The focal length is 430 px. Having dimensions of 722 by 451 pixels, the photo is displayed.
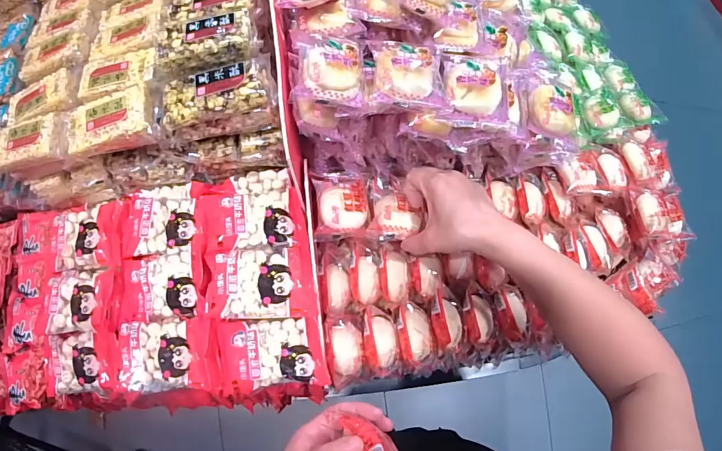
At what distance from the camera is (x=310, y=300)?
16.47 inches

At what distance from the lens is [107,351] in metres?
0.385

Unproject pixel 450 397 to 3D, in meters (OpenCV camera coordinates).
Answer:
(0.347, 0.652, 1.522)

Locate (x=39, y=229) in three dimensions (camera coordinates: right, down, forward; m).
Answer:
(-0.425, -0.003, 0.450)

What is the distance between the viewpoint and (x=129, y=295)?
0.413 metres

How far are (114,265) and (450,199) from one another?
0.369 metres

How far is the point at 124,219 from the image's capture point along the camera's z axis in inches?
17.67

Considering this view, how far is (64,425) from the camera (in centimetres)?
127.0

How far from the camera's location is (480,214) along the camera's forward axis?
0.422 m

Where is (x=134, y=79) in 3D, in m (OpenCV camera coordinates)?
(-0.231, -0.154, 0.378)

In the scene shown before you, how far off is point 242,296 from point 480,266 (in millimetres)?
292

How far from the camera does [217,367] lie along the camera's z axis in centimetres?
41.4

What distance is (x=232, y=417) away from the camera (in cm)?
138.8

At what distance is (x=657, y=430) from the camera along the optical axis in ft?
0.837
